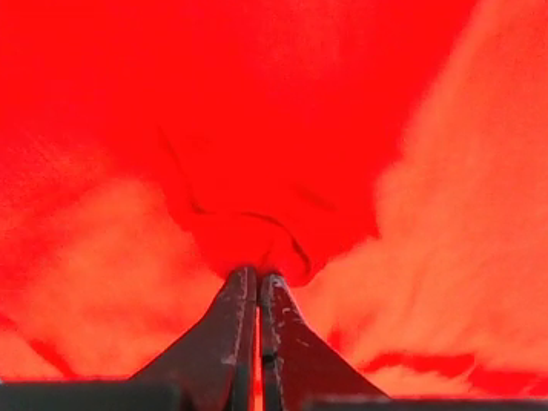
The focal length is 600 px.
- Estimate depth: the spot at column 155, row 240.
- Roughly 21.7 cm
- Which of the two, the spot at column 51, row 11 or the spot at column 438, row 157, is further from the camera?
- The spot at column 438, row 157
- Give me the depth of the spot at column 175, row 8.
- Roughly 18.1 cm
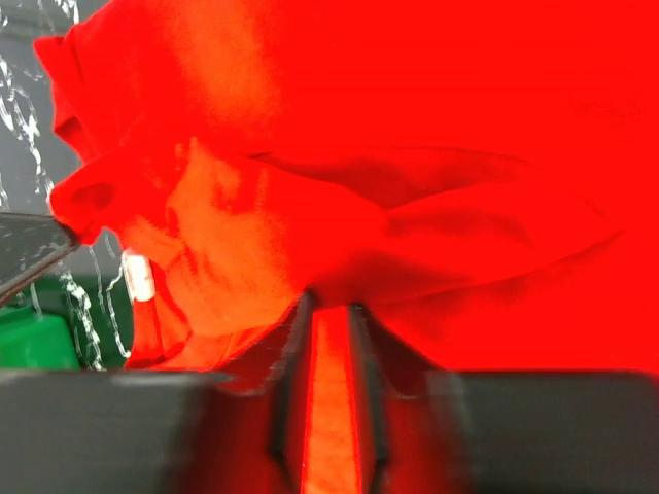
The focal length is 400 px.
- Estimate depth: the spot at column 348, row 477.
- Roughly 18.4 cm
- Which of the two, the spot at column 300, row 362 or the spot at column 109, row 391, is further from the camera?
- The spot at column 300, row 362
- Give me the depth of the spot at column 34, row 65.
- Roughly 24.8 cm
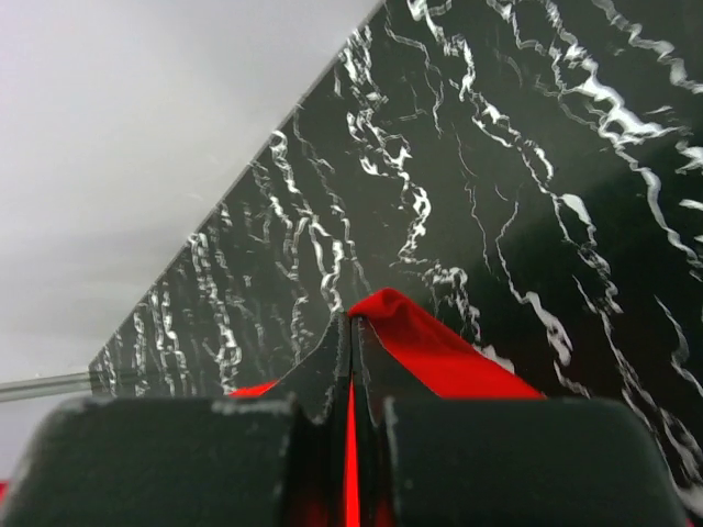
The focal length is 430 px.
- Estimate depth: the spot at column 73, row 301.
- Roughly 67.2 cm
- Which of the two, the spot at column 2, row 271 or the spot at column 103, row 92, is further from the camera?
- The spot at column 2, row 271
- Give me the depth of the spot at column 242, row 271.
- Roughly 55.1 cm
